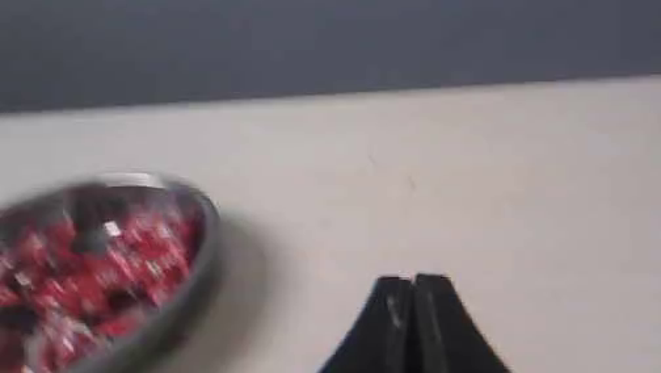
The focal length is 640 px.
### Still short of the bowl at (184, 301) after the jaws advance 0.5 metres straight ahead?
Nope.

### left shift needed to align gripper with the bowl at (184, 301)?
Yep.

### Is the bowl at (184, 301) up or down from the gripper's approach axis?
Down.

